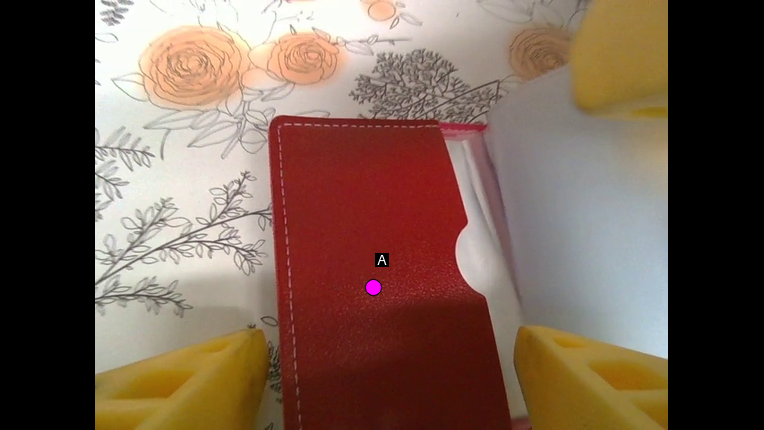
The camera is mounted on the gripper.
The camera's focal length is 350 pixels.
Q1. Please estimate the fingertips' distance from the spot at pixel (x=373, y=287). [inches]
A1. 0.6 in.

